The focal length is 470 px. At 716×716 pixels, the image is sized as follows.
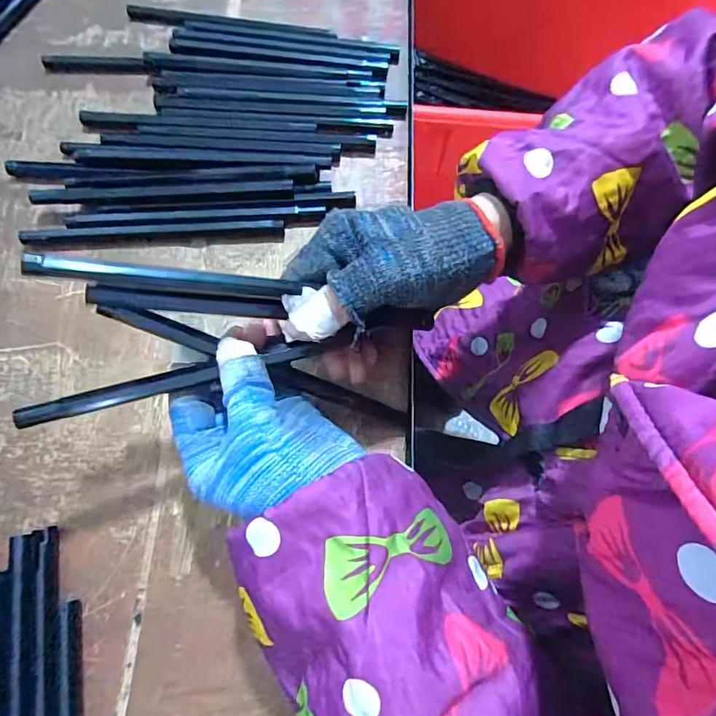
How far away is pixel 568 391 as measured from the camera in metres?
0.32

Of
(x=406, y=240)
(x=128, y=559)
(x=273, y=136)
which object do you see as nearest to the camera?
(x=406, y=240)

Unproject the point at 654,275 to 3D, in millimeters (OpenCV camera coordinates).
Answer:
(129, -36, 205)

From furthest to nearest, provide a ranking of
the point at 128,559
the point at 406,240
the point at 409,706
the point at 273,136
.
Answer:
the point at 273,136 → the point at 128,559 → the point at 406,240 → the point at 409,706

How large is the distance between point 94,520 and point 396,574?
0.20 meters

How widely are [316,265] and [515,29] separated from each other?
1134 mm

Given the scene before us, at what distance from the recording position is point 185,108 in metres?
0.38

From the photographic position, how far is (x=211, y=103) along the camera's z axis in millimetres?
382

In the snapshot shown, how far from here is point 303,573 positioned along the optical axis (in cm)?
19.4

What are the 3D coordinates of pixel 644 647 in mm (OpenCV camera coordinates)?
(102, 103, 167)

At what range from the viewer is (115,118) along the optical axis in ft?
1.23

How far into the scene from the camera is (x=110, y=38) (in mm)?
413

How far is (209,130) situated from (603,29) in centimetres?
112.2

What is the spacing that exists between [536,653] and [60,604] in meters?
0.28

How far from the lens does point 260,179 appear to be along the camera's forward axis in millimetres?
348

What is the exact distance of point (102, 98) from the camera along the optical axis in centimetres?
38.9

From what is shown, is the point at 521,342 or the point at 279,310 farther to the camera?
the point at 521,342

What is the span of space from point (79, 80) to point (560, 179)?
39.6cm

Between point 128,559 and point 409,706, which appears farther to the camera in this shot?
point 128,559

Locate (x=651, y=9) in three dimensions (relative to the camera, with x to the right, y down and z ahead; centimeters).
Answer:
(64.2, -76.1, 103.6)

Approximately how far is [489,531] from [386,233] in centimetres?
23.8

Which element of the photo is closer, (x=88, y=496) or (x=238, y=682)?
(x=238, y=682)

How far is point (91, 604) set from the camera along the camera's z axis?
0.884ft
